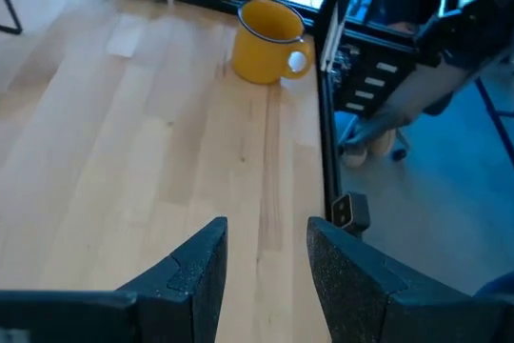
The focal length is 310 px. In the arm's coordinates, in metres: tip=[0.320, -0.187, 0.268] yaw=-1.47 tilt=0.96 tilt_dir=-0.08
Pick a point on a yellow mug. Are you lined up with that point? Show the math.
Yellow mug: at (252, 51)
Spot straight below the gripper: (183, 330)
Offset right in the picture ≈ 0.062 m
Offset up in the picture ≈ 0.396 m
Picture right, in the arm's axes = (cos(yaw), sin(yaw)) = (cos(-1.47), sin(-1.47)) = (0.101, -0.995)
Picture up, in the arm's axes = (-sin(yaw), cos(yaw)) = (0.995, 0.101)
Move = offset right × picture right + offset up × picture up = 0.062 × (0.101, -0.995) + 0.396 × (0.995, 0.101) = (0.400, -0.022) m
New position = tip + move = (0.320, -0.187) + (0.400, -0.022) = (0.720, -0.209) m
Distance to move = √(0.400² + (-0.022)²) = 0.401 m
Lined up (within 0.02 m)? 0.401 ≥ 0.02, so no
